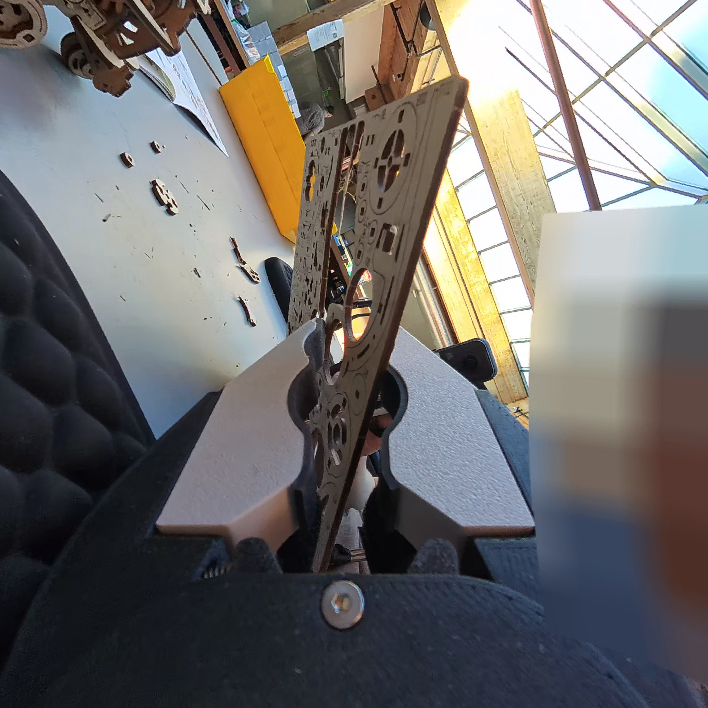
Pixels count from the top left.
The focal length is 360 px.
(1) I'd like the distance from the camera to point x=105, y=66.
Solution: It's about 16.2 cm away.
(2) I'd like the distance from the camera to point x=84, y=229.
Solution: It's about 14.4 cm away.
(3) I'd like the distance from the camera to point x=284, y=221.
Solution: It's about 66.1 cm away.
